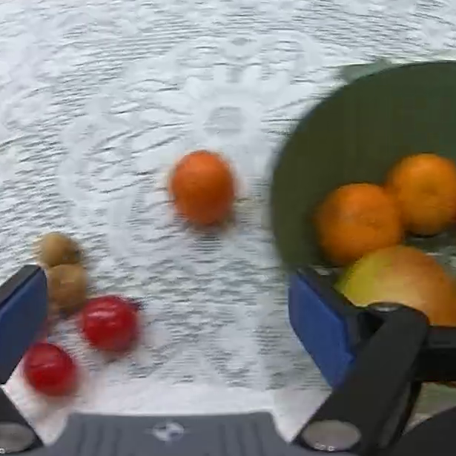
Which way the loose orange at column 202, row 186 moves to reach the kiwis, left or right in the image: left.
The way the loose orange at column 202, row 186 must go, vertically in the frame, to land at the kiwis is down.
